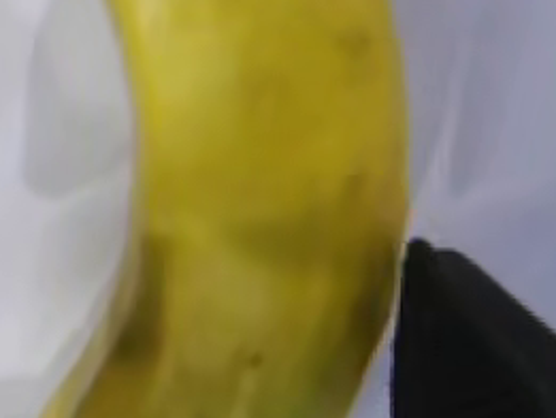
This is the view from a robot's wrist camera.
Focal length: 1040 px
Q1. Give the depth of the spot at pixel column 305, row 79 relative to the camera. [inches]
A1. 4.1

Q2. Give the depth of the spot at pixel column 109, row 75 relative to the camera. [inches]
A2. 5.9

Q3. Give the depth of the spot at pixel column 235, row 107 relative to the camera. [inches]
A3. 4.0

Q4. Give the depth of the spot at pixel column 11, row 402 relative to the camera. [inches]
A4. 6.5

Q5. Give the depth of the spot at pixel column 390, row 171 relative to the camera. [inches]
A5. 4.5

